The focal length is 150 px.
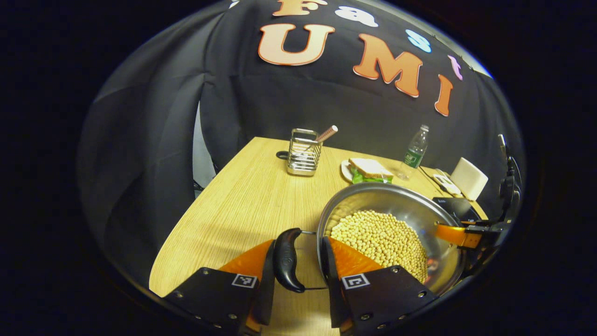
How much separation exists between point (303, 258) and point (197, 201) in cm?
20.6

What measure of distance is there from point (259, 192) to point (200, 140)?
19.76 inches

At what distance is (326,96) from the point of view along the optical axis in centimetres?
54.0

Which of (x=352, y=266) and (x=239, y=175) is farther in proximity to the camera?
(x=239, y=175)

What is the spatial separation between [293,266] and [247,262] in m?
0.036

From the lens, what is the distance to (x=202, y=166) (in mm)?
643

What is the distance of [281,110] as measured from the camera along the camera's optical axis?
1.956 feet

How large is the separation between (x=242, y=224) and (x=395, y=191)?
0.274 m

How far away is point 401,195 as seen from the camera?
0.232 m

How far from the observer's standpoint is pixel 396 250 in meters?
0.164

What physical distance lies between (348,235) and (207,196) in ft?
0.829

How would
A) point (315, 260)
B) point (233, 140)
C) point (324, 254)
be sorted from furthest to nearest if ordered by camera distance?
point (233, 140) > point (315, 260) > point (324, 254)

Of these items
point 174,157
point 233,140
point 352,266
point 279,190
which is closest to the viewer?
point 352,266

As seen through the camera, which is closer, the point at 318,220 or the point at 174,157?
the point at 318,220

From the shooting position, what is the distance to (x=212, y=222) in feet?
0.626

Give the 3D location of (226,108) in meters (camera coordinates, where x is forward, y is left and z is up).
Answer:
(0.581, 0.341, 0.328)

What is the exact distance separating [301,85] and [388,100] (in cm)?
38.3

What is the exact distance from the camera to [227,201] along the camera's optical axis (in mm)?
239

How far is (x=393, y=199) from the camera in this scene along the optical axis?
0.238 meters

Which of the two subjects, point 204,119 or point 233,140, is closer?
point 204,119

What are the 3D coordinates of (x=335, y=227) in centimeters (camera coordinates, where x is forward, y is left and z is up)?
(20.2, -5.3, -9.6)

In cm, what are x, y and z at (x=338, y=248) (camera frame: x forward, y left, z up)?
(11.4, -3.5, -7.9)

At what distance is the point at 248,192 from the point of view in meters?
0.273
